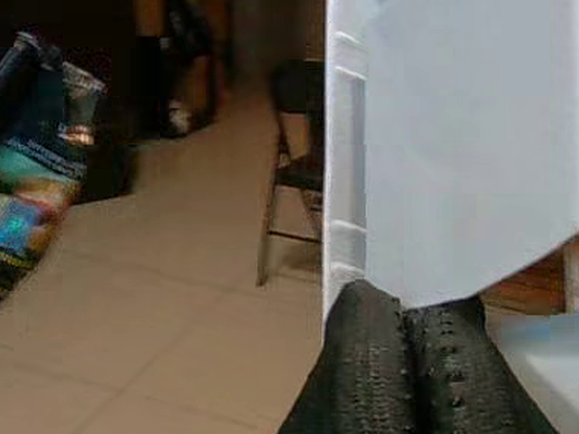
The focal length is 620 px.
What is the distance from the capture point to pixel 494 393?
0.063 m

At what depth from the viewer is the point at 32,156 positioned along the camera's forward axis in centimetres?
27.8

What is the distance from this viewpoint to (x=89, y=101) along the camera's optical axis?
0.275 metres

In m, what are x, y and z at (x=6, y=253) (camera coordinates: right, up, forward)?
(-0.118, -0.016, 0.273)

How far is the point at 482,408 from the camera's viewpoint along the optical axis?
0.061 m

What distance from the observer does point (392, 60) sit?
136 millimetres

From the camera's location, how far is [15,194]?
0.907 ft

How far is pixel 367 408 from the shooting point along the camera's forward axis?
62 mm

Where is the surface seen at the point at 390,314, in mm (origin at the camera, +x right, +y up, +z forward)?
(13, -13, 78)

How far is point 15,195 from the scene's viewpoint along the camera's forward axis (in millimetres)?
276

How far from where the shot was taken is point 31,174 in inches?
10.99

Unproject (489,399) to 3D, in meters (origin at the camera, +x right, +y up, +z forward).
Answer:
(0.021, -0.019, 0.062)
